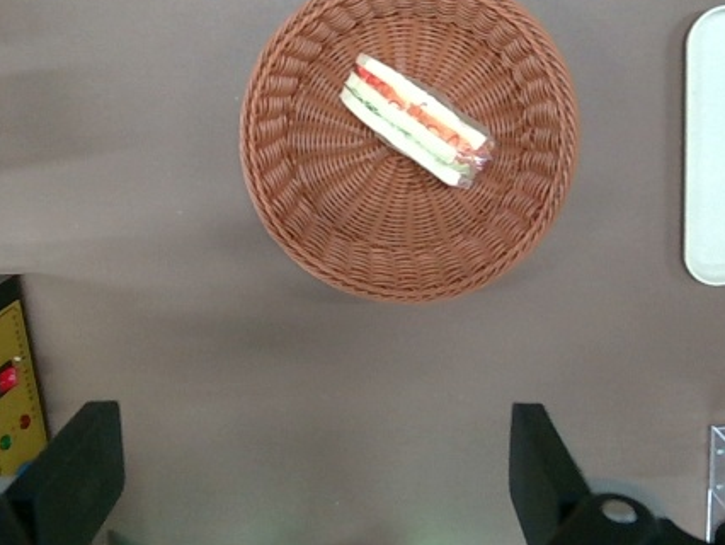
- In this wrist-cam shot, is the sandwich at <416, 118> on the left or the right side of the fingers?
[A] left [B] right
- B
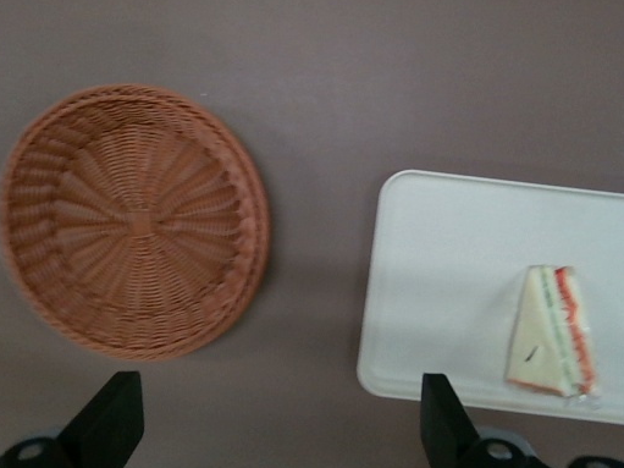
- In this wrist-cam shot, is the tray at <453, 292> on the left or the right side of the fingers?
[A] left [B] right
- B
